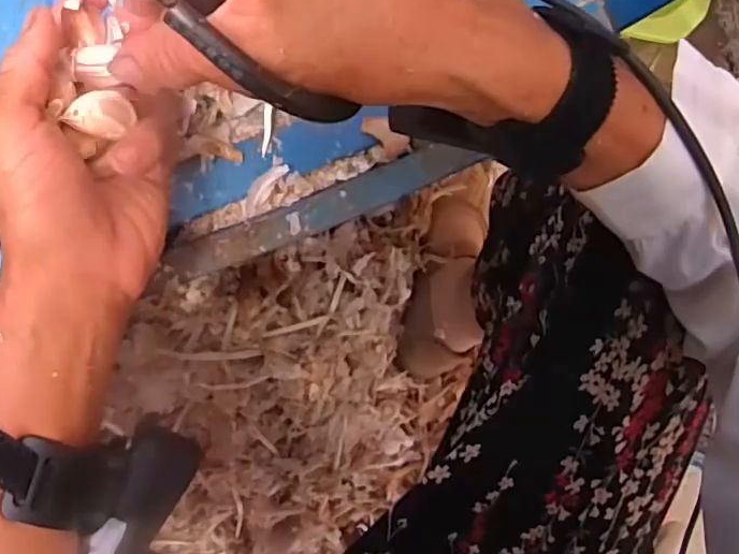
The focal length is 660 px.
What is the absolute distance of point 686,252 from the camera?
0.25 m

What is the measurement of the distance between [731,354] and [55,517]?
287 mm

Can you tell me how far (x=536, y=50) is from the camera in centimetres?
19.5

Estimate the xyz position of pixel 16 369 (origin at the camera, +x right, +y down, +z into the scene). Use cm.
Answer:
(-12.5, 3.9, 21.7)

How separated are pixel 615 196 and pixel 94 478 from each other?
229mm

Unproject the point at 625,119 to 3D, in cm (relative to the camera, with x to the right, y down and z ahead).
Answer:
(9.0, -4.7, 21.1)

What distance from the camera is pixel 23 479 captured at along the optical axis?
8.49 inches

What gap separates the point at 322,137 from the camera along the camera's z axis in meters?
0.33

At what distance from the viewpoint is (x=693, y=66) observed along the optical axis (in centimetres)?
23.1

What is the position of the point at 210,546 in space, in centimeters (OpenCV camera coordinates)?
(-15.1, 30.7, 68.2)

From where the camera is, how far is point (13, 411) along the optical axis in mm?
217

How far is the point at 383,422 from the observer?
0.67m

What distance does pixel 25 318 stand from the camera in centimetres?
21.7

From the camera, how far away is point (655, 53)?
2.823ft

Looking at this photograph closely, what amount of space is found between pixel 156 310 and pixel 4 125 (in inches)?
12.08
